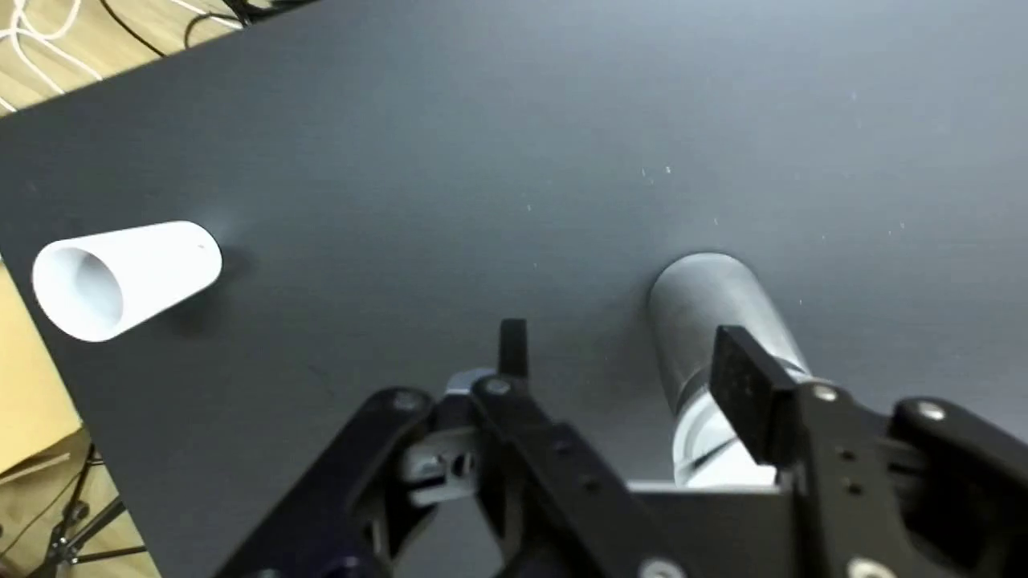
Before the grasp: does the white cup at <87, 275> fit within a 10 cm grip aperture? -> Yes.
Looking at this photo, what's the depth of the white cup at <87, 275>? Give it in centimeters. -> 53.0 cm.
